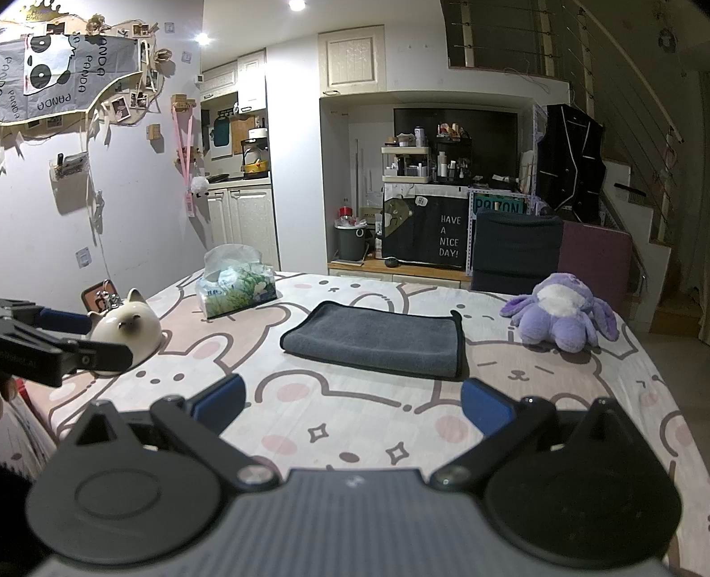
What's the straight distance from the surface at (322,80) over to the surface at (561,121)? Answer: About 160.4cm, straight-line.
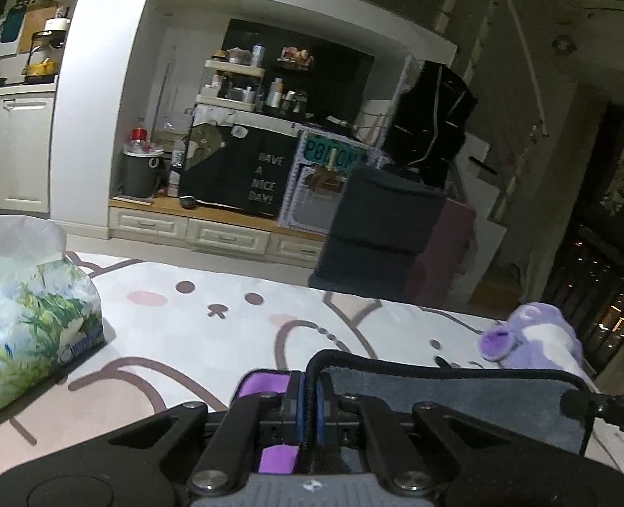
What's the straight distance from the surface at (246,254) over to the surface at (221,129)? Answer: About 75.9cm, straight-line.
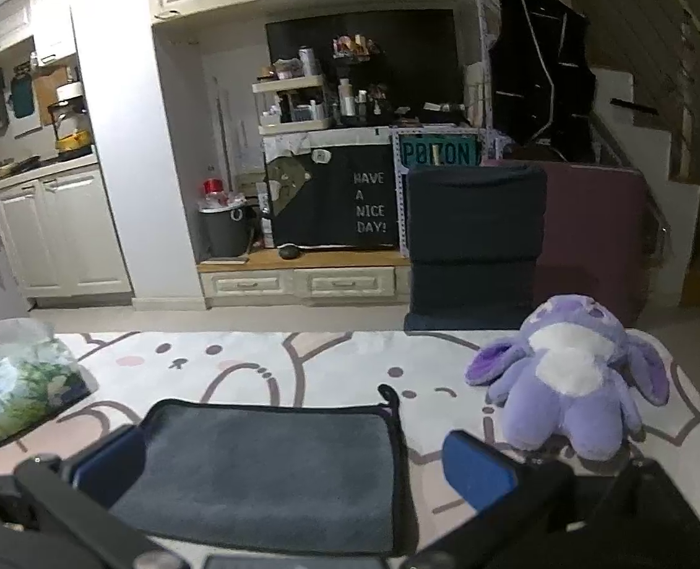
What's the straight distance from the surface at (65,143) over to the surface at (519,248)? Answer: About 224.9cm, straight-line.
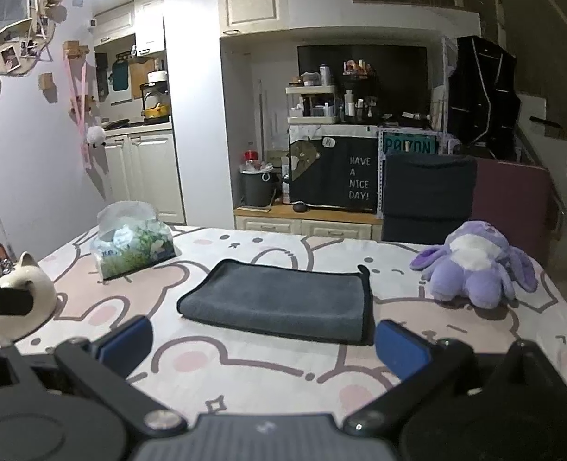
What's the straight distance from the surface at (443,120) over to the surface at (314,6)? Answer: About 105.7cm, straight-line.
